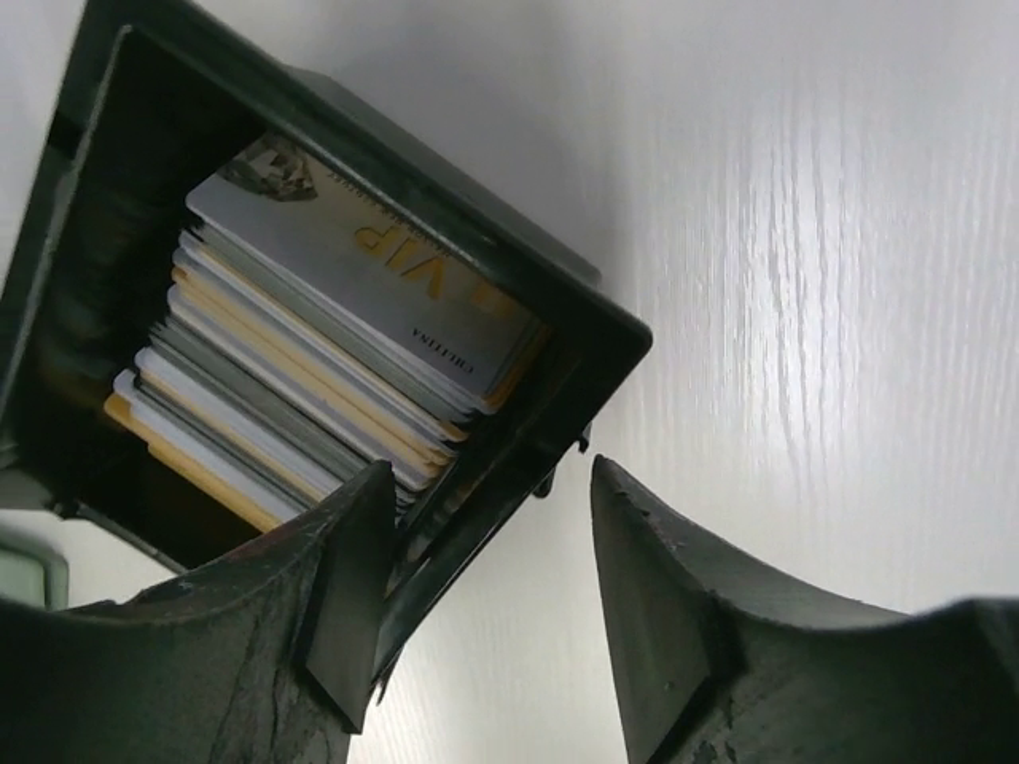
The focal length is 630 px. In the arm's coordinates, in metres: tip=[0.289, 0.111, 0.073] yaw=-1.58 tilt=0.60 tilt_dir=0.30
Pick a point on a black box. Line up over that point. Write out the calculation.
Black box: at (167, 94)
Where the gripper would land: (493, 471)
Offset right in the image ≈ -0.068 m
Offset up in the image ≈ 0.082 m
Image right, in the arm's axes = (cos(yaw), sin(yaw)) = (cos(-1.58), sin(-1.58)) = (-0.009, -1.000)
Image up, in the arm's axes = (-sin(yaw), cos(yaw)) = (1.000, -0.009)
Move = offset right · image right + offset up · image up = -0.068 · (-0.009, -1.000) + 0.082 · (1.000, -0.009) = (0.083, 0.067) m
Target = tip + move = (0.289, 0.111) + (0.083, 0.067) = (0.372, 0.178) m
Distance to move = √(0.083² + 0.067²) = 0.107 m
Lined up before the move (within 0.02 m)? 0.107 ≥ 0.02, so no
